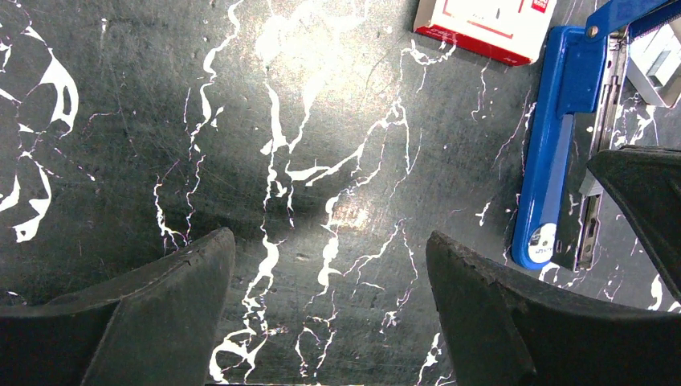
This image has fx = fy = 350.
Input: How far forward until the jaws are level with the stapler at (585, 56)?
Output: 9.5 cm
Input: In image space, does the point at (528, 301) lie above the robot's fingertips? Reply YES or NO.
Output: NO
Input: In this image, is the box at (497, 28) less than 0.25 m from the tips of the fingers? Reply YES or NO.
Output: YES
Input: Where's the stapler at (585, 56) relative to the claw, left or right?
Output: right
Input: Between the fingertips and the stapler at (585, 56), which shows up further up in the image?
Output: the stapler at (585, 56)
